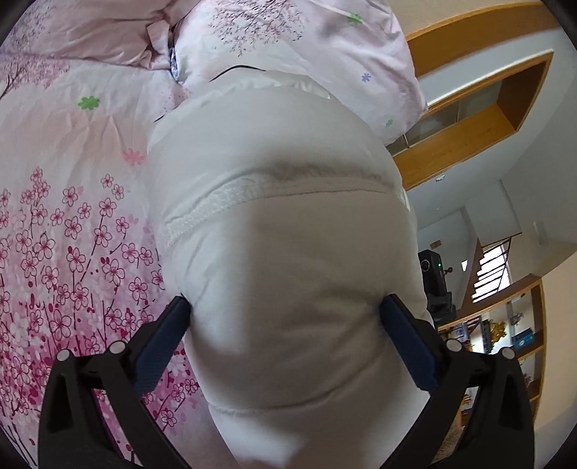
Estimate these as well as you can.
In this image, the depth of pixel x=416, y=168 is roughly 152.4 centimeters.
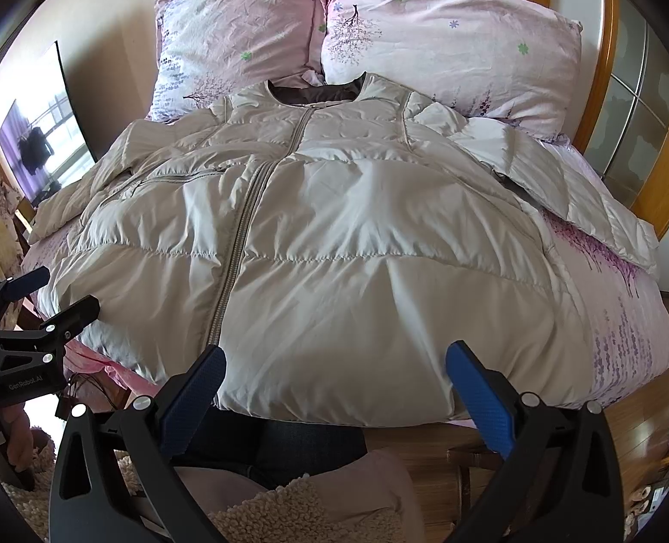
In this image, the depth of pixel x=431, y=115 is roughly 37.7 centimeters.
